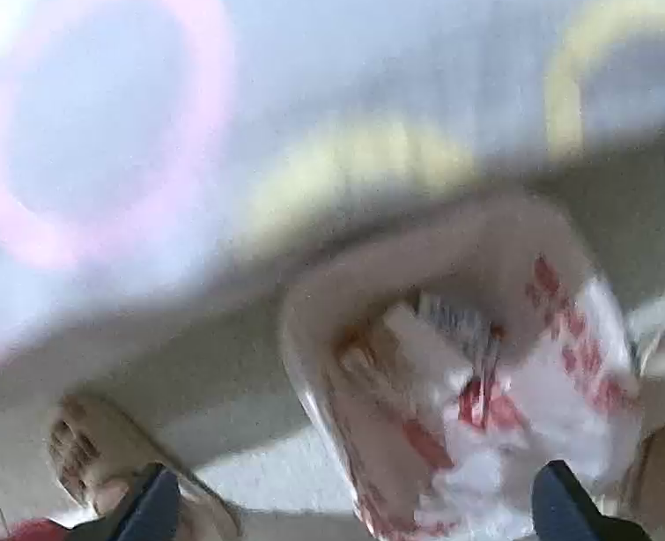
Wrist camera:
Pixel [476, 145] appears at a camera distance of 0.173 m.
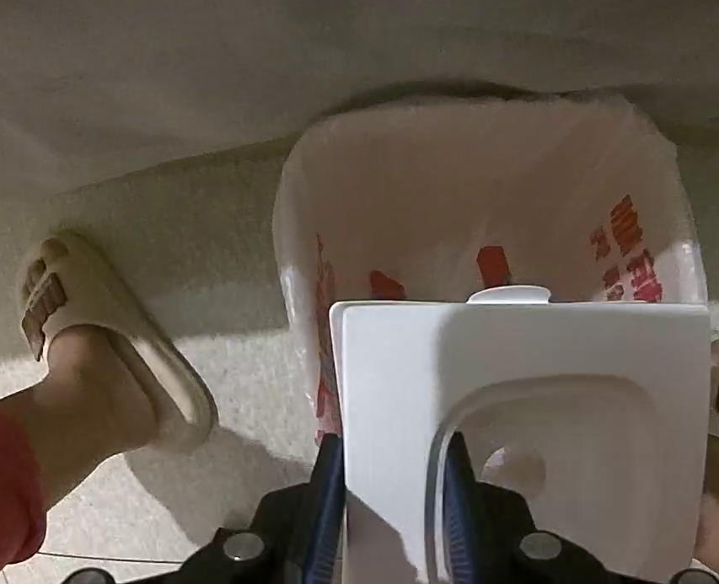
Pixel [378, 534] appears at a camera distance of 0.102 m.
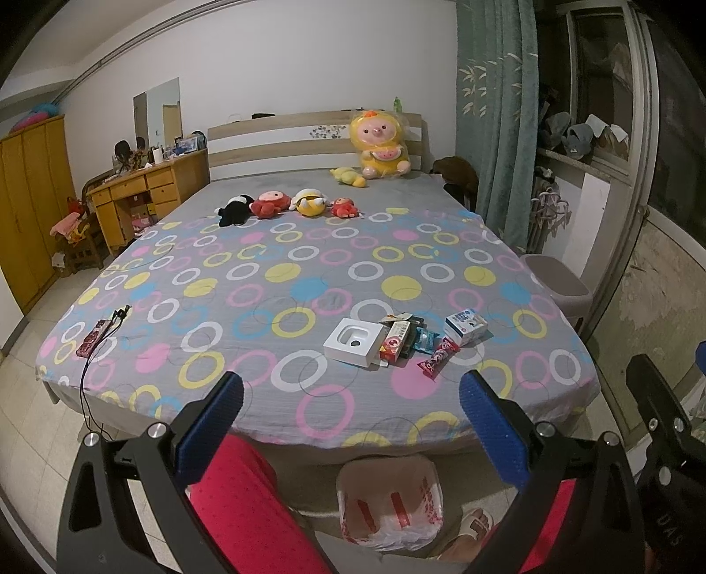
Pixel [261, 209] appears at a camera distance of 1.170 m.
